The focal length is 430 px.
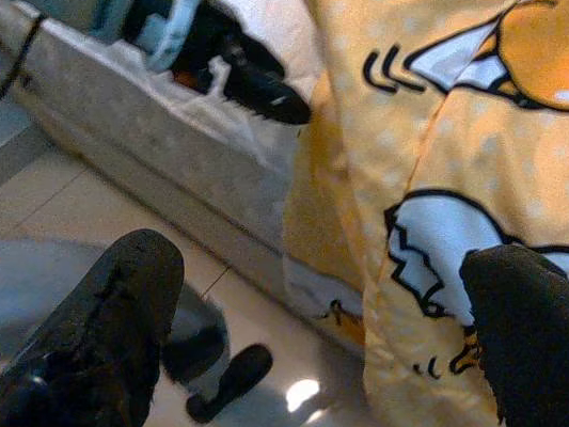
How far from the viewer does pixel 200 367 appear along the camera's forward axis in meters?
0.516

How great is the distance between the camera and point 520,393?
79 millimetres

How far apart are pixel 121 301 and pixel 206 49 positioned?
25.1 cm

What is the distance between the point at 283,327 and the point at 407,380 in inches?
18.99

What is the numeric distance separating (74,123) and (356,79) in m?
0.905

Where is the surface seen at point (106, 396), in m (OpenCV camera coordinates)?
(-0.026, 0.027, 0.064)

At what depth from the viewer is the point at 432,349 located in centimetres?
36.7

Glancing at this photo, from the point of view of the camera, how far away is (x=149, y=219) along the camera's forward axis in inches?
42.61

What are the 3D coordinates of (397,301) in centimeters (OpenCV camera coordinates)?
(9.1, 7.1, 34.7)

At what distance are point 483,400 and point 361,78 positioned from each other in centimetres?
31.0

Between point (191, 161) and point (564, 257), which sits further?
point (191, 161)

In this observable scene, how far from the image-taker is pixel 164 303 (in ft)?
0.301

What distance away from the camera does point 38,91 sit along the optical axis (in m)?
1.028

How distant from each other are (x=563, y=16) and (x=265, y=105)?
22.3 cm

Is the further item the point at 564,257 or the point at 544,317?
the point at 564,257

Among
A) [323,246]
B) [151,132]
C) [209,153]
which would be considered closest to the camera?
[323,246]

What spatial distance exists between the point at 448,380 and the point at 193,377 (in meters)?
0.301

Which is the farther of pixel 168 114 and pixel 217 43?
pixel 168 114

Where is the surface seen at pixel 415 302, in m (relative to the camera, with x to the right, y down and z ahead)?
(0.104, 0.071, 0.343)

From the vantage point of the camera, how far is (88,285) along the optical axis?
0.248 ft

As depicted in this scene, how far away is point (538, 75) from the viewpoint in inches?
11.64

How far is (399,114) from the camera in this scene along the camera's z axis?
298mm

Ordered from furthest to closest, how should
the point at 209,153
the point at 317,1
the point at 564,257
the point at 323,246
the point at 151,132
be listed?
the point at 151,132 > the point at 209,153 > the point at 323,246 > the point at 317,1 > the point at 564,257
